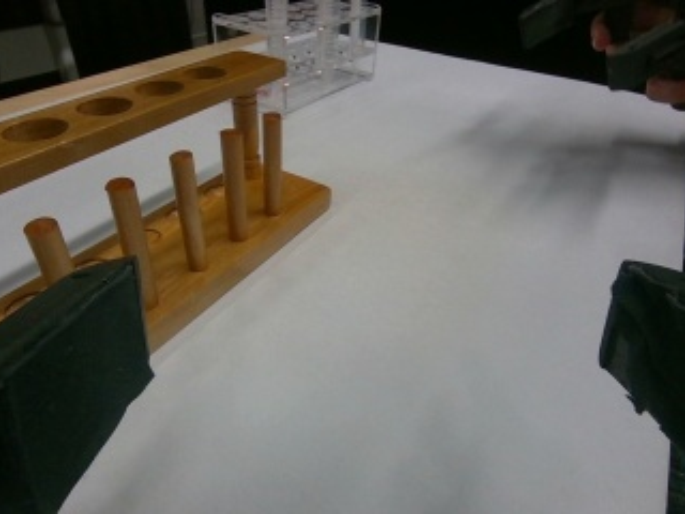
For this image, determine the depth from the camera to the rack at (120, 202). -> It's roughly 164 mm from the lens.
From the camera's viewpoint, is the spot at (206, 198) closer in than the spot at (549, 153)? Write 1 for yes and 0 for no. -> 1
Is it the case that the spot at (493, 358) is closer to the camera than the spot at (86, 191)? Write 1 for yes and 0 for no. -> 1
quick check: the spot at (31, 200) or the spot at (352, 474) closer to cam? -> It looks like the spot at (352, 474) is nearer.
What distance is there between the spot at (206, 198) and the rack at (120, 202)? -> I'd say 105 mm.
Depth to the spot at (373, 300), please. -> 233 mm.
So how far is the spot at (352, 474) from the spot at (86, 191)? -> Around 249 mm.
